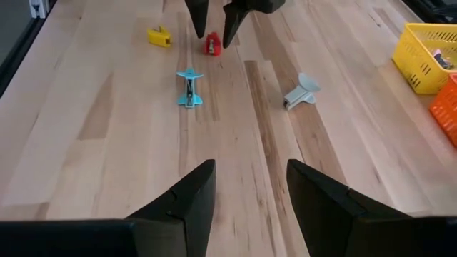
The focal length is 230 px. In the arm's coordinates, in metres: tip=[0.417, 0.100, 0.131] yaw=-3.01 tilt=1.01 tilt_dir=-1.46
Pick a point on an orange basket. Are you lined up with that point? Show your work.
Orange basket: at (443, 106)
Going straight down, the gripper lands at: (240, 235)
Offset right in the picture ≈ 0.279 m
Offset up in the picture ≈ 0.162 m
Picture right, in the arm's axes = (cos(yaw), sin(yaw)) = (cos(-3.01), sin(-3.01)) = (-0.991, -0.131)
Picture up, in the arm's axes = (-sin(yaw), cos(yaw)) = (0.131, -0.991)
Move = offset right · picture right + offset up · picture up = 0.279 · (-0.991, -0.131) + 0.162 · (0.131, -0.991) = (-0.255, -0.197) m
Goal = tip + move = (0.417, 0.100) + (-0.255, -0.197) = (0.162, -0.097) m
Distance to move = √((-0.255)² + (-0.197)²) = 0.322 m
Lined up (within 0.02 m)? 0.322 ≥ 0.02, so no
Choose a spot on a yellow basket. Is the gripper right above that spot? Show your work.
Yellow basket: at (425, 78)
Going straight down, the gripper lands at: (240, 235)
Offset right in the picture ≈ 0.272 m
Offset up in the picture ≈ 0.209 m
Picture right, in the arm's axes = (cos(yaw), sin(yaw)) = (cos(-3.01), sin(-3.01)) = (-0.991, -0.131)
Picture up, in the arm's axes = (-sin(yaw), cos(yaw)) = (0.131, -0.991)
Move = offset right · picture right + offset up · picture up = 0.272 · (-0.991, -0.131) + 0.209 · (0.131, -0.991) = (-0.242, -0.243) m
Goal = tip + move = (0.417, 0.100) + (-0.242, -0.243) = (0.175, -0.143) m
Distance to move = √((-0.242)² + (-0.243)²) = 0.343 m
Lined up (within 0.02 m)? 0.343 ≥ 0.02, so no
